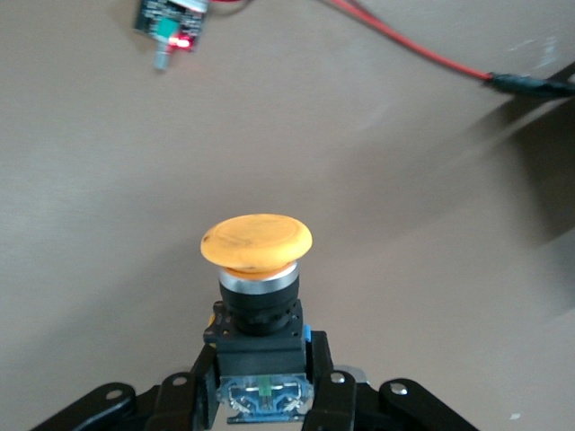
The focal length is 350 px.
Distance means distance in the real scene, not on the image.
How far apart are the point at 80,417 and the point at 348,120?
0.204m

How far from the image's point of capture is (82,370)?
0.268 metres

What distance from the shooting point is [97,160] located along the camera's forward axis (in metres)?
0.224

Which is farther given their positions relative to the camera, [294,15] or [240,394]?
[294,15]

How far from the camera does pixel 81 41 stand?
20.3 centimetres

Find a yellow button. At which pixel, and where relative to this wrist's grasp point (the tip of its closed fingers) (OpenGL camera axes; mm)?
(257, 296), offset (-1, 36, 45)

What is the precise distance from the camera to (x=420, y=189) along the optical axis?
248mm

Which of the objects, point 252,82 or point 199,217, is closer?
point 252,82

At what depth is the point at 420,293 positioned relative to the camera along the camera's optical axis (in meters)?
0.273

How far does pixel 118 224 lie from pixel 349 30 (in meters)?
0.197

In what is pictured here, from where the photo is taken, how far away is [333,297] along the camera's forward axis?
26.8cm

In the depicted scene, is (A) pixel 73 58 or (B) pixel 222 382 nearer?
(B) pixel 222 382

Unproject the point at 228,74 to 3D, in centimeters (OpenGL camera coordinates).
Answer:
(-3.8, 9.0, -21.5)

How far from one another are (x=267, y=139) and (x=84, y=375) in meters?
0.231

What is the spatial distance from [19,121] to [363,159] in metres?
0.220

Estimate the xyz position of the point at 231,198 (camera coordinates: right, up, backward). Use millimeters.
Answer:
(-40, 14, -239)

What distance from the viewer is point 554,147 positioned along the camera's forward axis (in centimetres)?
24.7

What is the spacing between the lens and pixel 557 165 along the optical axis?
0.824 feet
